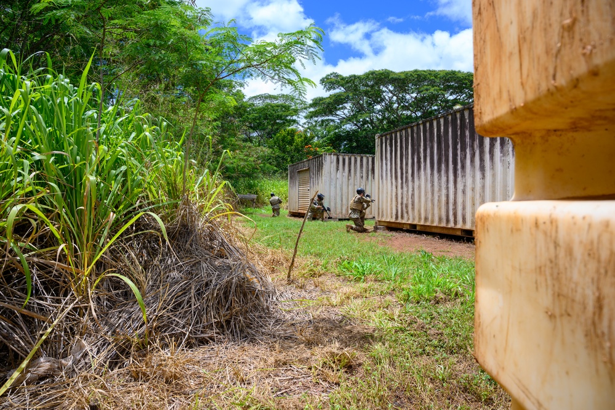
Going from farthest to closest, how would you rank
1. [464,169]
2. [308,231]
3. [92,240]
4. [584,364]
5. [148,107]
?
[308,231] > [464,169] > [148,107] > [92,240] > [584,364]

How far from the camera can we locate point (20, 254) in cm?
152

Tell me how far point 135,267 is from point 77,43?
3.71 meters

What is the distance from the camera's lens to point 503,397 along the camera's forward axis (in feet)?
5.63

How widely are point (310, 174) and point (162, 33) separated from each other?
11.6m

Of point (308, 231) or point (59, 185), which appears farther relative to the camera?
point (308, 231)

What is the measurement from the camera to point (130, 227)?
94.7 inches

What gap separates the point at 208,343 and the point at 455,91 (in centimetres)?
2580

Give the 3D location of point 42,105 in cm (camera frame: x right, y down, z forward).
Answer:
(-149, -56, 215)

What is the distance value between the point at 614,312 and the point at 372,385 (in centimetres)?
168

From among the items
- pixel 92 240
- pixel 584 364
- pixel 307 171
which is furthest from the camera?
pixel 307 171

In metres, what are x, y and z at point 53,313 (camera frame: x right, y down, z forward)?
(-1.23, 0.52, 1.85)

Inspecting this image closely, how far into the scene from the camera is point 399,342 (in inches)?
89.9

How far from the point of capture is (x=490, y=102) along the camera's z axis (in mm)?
435

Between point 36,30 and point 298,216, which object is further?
point 298,216

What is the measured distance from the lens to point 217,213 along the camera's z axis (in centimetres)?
312

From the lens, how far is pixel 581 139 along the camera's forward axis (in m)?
0.39

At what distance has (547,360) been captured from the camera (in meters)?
0.35

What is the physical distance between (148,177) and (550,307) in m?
2.43

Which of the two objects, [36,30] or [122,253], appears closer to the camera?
[122,253]

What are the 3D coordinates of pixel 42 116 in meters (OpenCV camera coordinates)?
(-1.49, -0.50, 2.15)

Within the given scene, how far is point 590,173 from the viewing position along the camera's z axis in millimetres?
382

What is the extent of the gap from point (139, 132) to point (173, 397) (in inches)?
71.5
